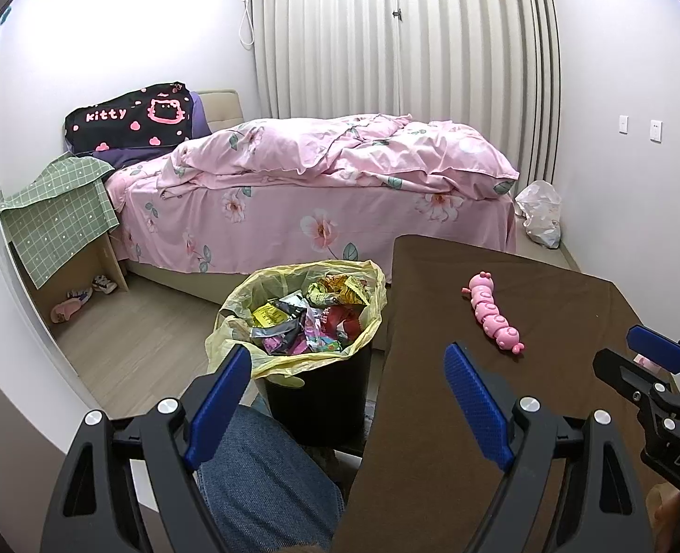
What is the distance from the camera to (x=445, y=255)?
1.636 feet

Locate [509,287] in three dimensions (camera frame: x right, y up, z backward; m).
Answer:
(0.283, -0.019, -0.421)

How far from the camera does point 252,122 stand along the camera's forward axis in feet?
2.359

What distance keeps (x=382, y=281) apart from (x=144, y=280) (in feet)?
5.123

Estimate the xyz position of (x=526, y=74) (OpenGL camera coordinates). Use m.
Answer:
(1.459, 1.589, -1.465)

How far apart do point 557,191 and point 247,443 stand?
7.985 ft

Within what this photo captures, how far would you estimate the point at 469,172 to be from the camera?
541 millimetres

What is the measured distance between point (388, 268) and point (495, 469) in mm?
593

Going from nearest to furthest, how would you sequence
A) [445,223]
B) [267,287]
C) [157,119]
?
[267,287]
[445,223]
[157,119]

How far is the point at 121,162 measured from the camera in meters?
1.233

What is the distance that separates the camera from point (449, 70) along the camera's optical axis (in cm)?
172.7

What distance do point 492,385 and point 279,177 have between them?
29.41 inches

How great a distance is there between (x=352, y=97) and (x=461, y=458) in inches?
101.84

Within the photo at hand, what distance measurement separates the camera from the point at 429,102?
1940 mm

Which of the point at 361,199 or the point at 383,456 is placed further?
the point at 361,199

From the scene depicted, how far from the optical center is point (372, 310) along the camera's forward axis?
1.256 feet

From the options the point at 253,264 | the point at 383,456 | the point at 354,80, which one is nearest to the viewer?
the point at 383,456

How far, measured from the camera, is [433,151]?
596 mm

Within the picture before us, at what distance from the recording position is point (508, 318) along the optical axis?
355 mm

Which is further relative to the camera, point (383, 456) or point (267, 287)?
point (267, 287)

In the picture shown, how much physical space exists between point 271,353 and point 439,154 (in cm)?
54.7

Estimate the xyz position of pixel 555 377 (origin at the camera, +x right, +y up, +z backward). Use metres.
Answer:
(0.262, -0.124, -0.262)

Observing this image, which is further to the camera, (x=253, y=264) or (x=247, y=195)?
(x=253, y=264)
